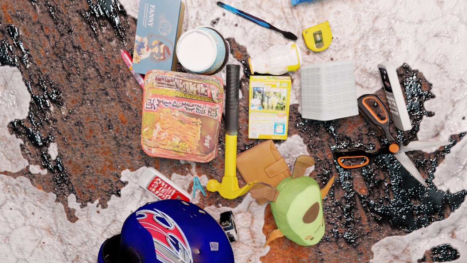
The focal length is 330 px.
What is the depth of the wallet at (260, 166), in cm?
78.1
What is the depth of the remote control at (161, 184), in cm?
81.6
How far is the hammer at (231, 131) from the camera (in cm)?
74.3
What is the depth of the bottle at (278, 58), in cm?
70.4
